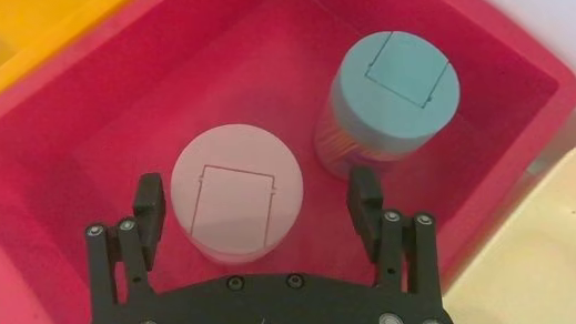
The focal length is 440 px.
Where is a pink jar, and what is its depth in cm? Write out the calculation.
Location: (236, 193)
Opposite edges: (192, 241), (280, 140)
Size in pixels = √((280 − 192)² + (241 − 140)²) = 134 px
True size ≈ 4.9 cm
Distance = focal length × true size ÷ size in pixels = 440 × 4.9 ÷ 134 = 16.1 cm
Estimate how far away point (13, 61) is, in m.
0.199
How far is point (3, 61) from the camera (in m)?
0.275
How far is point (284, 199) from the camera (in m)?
0.158
